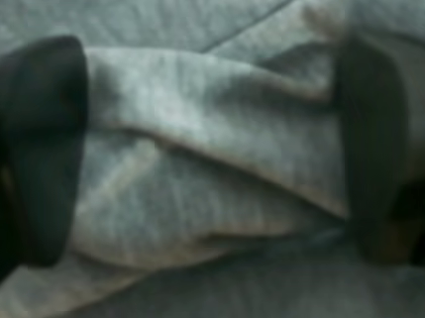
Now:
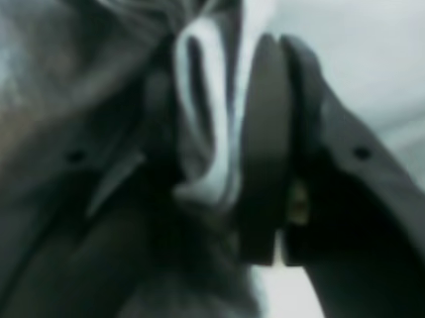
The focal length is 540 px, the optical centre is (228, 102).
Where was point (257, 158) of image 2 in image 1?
moved
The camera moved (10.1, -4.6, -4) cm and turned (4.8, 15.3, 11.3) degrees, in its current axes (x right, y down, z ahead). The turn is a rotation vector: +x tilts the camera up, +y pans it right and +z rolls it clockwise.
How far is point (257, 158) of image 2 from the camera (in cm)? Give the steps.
Same point in image 1: it moved, so can't triangulate
Depth ≈ 9.2 cm
